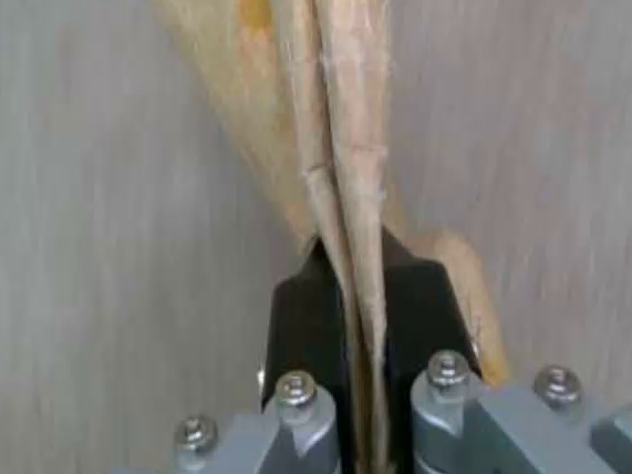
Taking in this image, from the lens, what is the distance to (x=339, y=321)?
11.0 centimetres

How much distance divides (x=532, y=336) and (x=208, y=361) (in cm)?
10.5

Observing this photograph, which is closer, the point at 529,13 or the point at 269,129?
the point at 269,129

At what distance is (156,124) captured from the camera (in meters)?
0.196

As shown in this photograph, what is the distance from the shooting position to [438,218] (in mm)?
189

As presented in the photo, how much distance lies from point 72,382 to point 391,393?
0.113 meters

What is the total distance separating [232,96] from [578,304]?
0.126m

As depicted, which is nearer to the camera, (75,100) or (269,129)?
(269,129)

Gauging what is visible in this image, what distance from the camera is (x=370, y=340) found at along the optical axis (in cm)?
11.0

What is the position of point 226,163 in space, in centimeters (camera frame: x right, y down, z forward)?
(-3.2, -2.0, 19.2)

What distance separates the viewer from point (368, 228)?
0.368 ft

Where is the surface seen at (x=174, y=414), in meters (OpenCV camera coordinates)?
(-0.043, 0.040, 0.171)

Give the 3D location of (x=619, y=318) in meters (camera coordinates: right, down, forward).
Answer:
(0.101, 0.020, 0.181)

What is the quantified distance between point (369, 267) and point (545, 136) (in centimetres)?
11.8

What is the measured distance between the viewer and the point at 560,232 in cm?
18.8

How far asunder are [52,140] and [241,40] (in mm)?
103

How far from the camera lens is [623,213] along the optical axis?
0.190 meters

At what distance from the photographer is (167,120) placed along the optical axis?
0.643 ft

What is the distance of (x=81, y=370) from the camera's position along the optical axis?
0.174m

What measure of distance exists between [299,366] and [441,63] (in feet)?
0.432

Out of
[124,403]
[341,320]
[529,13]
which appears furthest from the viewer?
[529,13]

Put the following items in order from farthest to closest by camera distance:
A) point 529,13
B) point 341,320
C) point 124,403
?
point 529,13 > point 124,403 > point 341,320
